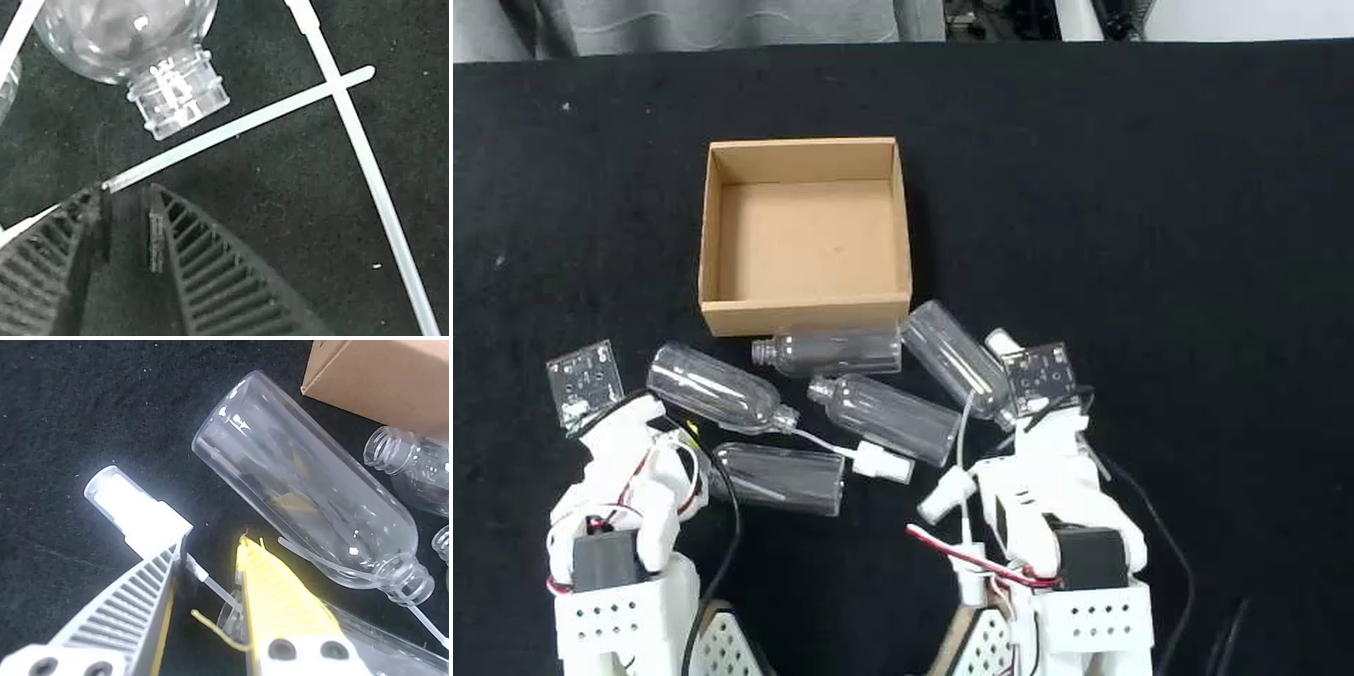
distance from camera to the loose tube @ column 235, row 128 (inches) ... 5.6
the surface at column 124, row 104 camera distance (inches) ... 5.4
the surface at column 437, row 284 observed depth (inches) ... 5.8
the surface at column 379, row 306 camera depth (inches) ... 5.8
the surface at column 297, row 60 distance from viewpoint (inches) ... 5.7
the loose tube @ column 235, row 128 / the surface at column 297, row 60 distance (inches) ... 1.0
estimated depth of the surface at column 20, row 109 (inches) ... 5.3
